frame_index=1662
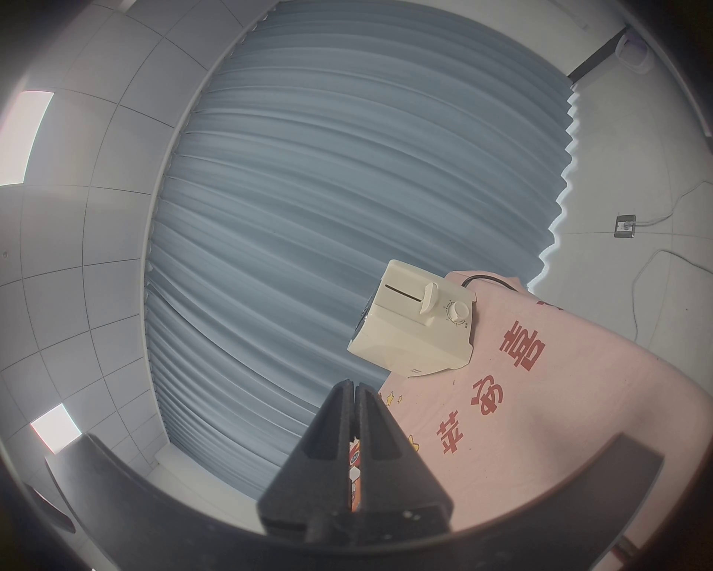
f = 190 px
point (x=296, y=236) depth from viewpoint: 39 in
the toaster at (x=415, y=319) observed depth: 10 in
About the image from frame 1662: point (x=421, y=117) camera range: 30 in
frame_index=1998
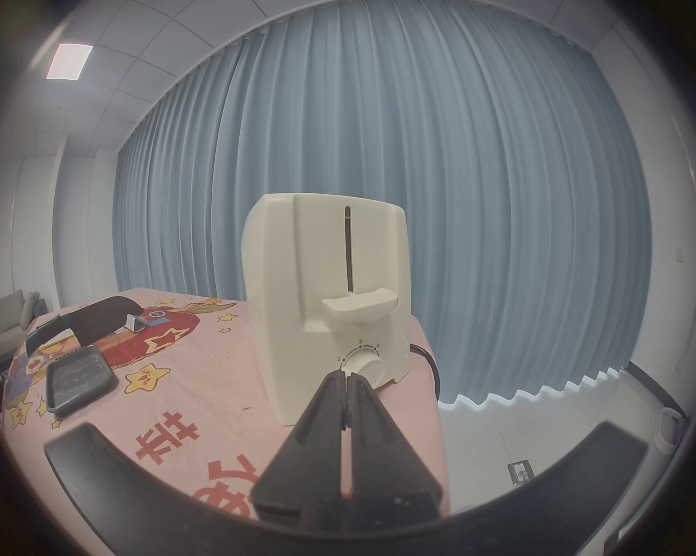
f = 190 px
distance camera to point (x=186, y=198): 41 in
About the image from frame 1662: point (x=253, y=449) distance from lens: 57 in
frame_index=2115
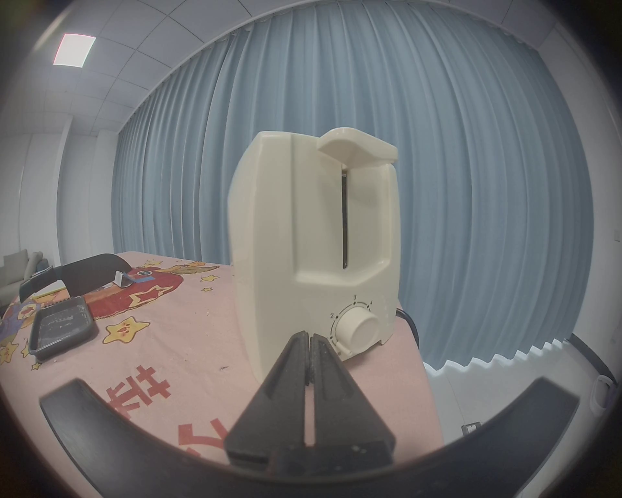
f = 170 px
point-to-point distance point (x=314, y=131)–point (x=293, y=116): 8 in
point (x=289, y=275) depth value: 3 in
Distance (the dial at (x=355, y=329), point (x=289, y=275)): 2 in
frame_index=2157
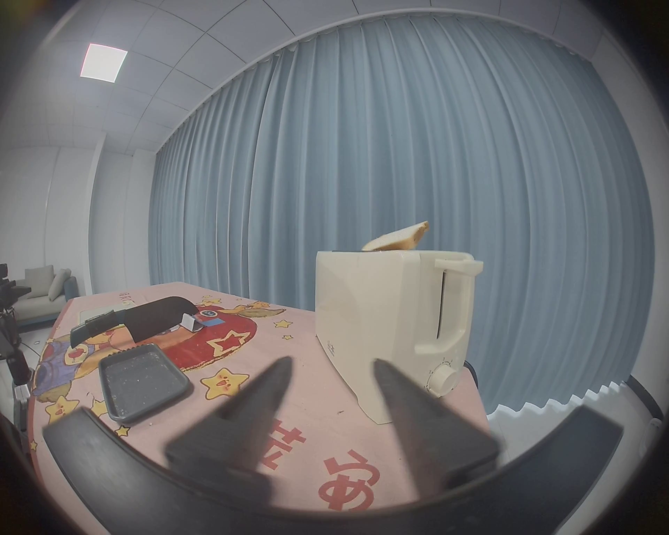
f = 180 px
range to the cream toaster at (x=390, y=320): 5 in
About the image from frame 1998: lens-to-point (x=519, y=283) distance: 25 in
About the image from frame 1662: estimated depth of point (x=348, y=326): 40 in
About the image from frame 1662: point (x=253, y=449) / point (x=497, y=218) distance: 109 in
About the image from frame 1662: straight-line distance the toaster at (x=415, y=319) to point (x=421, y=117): 41 in
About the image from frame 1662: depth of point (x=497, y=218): 33 in
